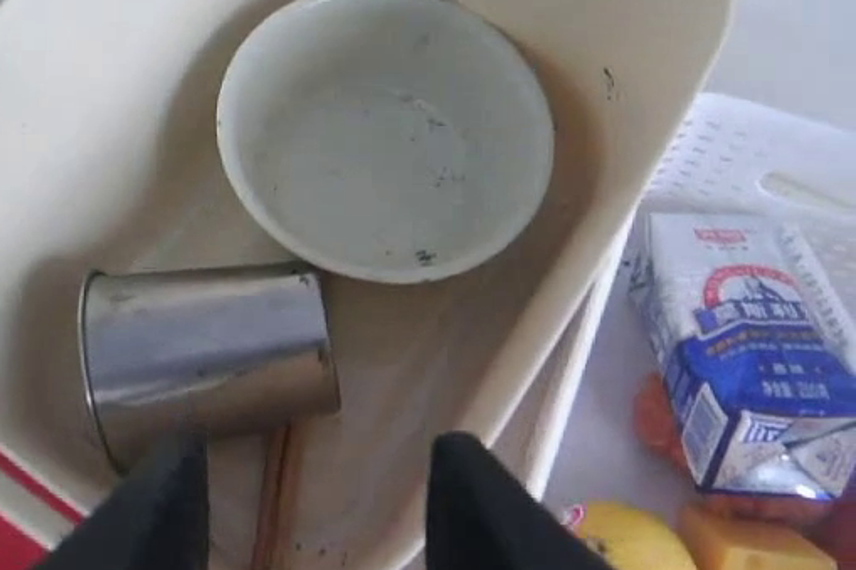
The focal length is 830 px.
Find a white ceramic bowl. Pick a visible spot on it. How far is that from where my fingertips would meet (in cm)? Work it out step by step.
Where the fingertips would meet: pixel (325, 495), depth ≈ 12.0 cm
White ceramic bowl: pixel (387, 126), depth ≈ 36.2 cm
Ahead = object depth - fingertip depth = 36.2 - 12.0 = 24.2 cm
Right of the fingertips ≈ 3.0 cm
Down from the fingertips ≈ -9.3 cm
Total distance = √(ahead² + right² + down²) = √(24.2² + 3.0² + (-9.3)²) = 26.1 cm
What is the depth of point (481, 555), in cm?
9.1
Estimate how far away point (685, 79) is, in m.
0.228
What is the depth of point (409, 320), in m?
0.338
